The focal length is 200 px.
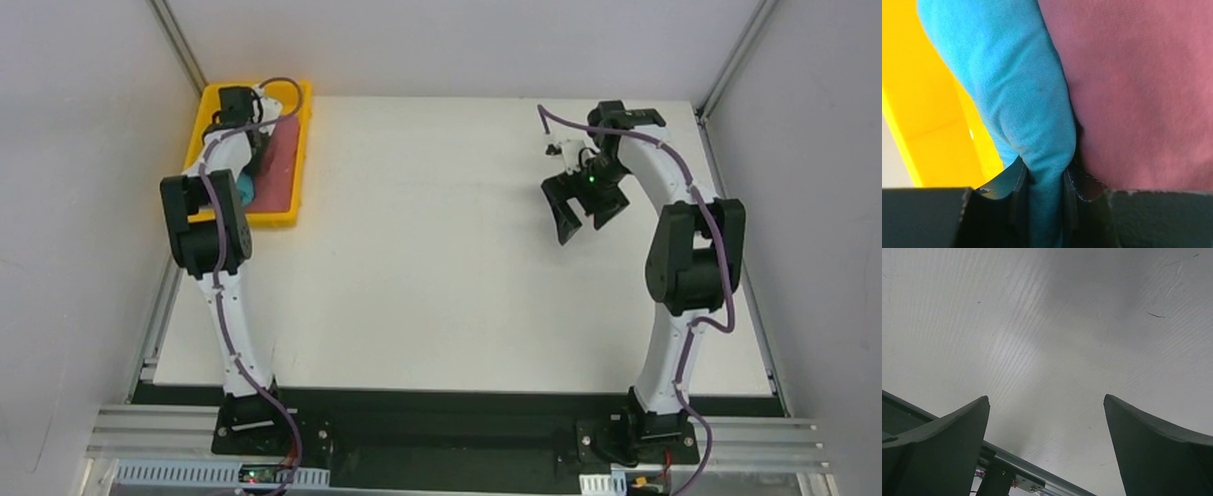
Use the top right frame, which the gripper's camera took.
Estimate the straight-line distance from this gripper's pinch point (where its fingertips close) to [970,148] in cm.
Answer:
11.3

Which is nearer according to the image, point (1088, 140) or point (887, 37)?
point (1088, 140)

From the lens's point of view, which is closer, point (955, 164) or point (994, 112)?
point (994, 112)

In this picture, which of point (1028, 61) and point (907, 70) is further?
point (907, 70)

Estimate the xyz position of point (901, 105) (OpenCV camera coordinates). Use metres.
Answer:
(-0.133, -0.022, 0.181)

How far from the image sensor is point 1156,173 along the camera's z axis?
99 millimetres

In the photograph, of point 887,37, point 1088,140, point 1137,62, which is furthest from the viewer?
point 887,37

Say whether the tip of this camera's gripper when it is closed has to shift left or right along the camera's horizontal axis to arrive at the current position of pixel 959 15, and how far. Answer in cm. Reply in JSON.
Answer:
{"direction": "left", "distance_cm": 4.0}

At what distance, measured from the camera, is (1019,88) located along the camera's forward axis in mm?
98

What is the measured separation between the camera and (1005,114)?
0.10 metres

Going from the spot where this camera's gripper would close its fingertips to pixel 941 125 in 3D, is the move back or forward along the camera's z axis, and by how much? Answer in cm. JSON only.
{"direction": "forward", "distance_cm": 5.6}

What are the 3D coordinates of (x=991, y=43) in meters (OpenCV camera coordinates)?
(-0.027, -0.040, 0.094)

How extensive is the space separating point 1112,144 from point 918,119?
181mm

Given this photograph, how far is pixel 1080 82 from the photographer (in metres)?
0.10

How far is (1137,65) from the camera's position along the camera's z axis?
88 mm

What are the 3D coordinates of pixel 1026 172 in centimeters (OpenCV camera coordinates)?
(-1.0, 2.0, 9.5)

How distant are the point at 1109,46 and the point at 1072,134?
4.5cm

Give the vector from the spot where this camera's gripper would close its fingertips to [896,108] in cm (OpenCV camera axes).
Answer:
(-13.4, -3.6, 2.8)

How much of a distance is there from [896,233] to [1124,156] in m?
0.10

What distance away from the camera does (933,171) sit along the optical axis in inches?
7.78

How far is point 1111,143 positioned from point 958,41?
3.52 inches

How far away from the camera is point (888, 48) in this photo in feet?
0.56

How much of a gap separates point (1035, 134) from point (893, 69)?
0.521 ft

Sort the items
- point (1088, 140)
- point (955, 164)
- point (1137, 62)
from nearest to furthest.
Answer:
point (1137, 62), point (1088, 140), point (955, 164)

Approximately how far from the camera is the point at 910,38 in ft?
0.59

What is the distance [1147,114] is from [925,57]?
0.20 meters

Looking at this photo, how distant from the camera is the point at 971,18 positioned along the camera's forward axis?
91 millimetres
